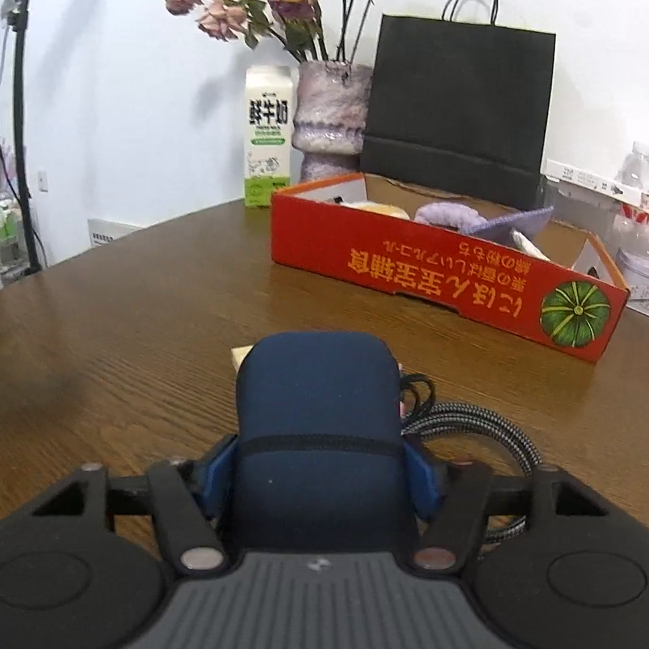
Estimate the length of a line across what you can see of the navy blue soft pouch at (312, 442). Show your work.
Real size ~ 4.8 cm
Opposite edges: (238, 442), (402, 442)
Size in pixels = 402 - 238 = 164 px
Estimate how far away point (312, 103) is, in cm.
50.5
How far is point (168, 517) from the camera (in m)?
0.068
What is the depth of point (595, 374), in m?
0.265
